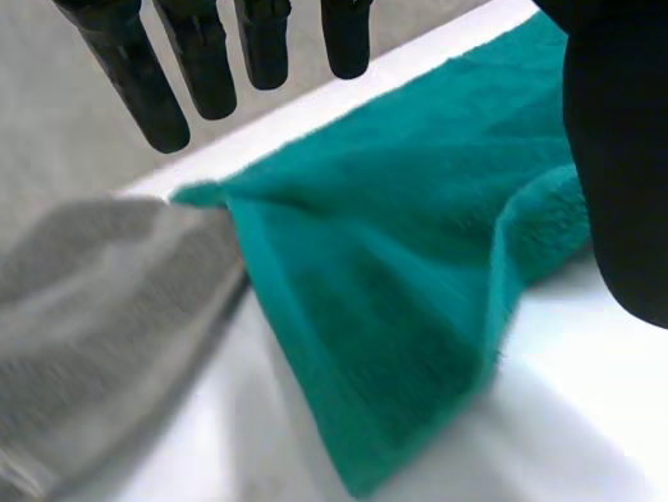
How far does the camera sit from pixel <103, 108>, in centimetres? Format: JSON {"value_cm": 63.4}
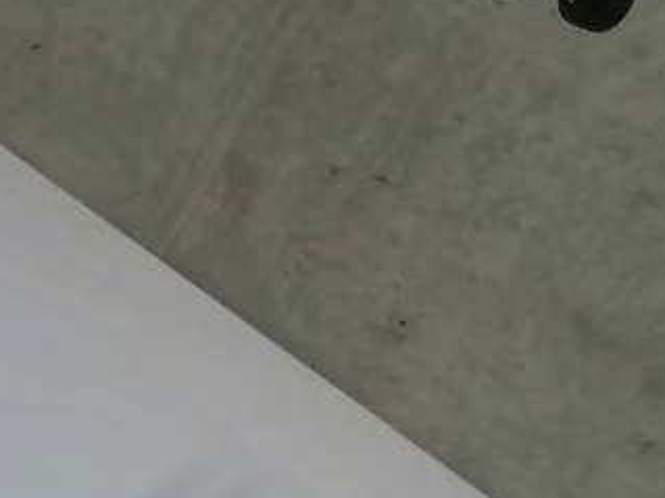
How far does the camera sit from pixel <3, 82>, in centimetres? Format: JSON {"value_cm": 75.8}
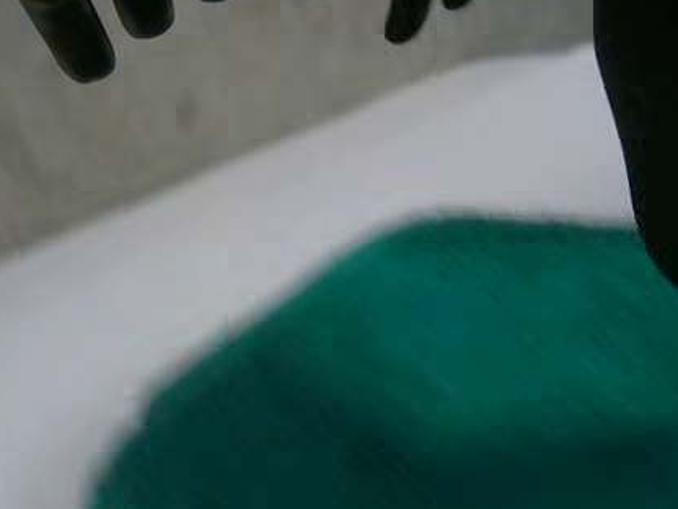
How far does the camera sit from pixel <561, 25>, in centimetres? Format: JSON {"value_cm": 103.9}
